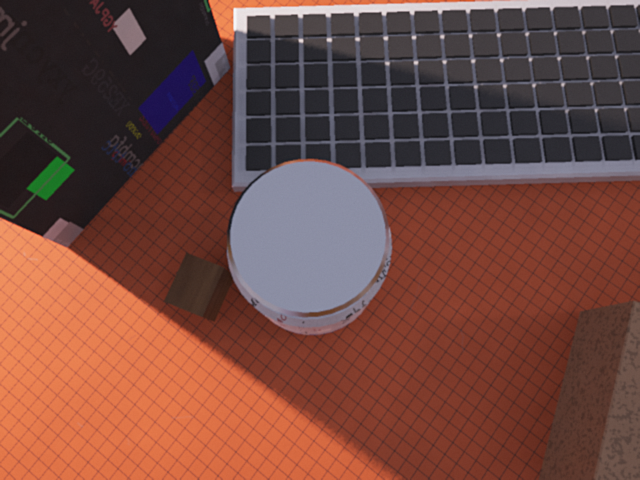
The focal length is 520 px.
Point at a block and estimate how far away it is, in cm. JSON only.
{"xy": [199, 287], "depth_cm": 29.5}
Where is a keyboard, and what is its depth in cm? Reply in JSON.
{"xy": [441, 91], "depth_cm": 34.0}
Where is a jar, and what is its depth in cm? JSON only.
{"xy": [309, 245], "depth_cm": 23.7}
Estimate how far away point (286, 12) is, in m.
0.358
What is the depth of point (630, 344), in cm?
26.1
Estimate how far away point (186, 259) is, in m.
0.299
